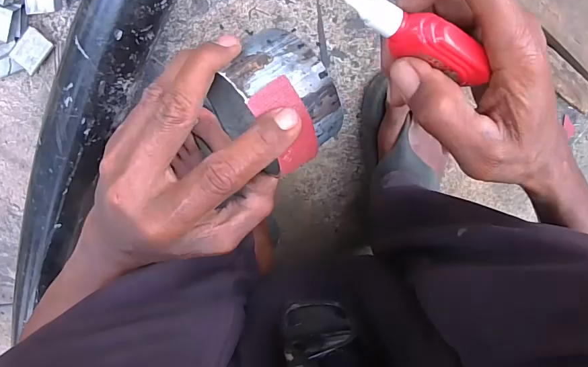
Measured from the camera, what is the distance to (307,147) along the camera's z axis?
0.216 m

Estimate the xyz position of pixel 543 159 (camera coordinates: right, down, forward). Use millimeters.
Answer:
(127, -8, 184)

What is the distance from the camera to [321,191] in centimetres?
50.2

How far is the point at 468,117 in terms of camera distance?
0.539 feet

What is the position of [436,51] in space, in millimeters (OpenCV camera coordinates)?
(61, -55, 162)

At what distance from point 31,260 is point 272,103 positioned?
0.369 meters

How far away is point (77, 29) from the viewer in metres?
0.261

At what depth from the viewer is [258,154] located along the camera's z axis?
18.3 centimetres

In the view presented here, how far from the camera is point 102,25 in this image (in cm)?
25.4

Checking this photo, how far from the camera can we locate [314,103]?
0.681 feet

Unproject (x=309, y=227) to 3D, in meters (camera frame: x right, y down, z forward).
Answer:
(0.019, 0.056, 0.530)

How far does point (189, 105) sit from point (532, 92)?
158 millimetres

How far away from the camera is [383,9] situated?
164 mm

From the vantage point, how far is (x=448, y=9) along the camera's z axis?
0.173 metres
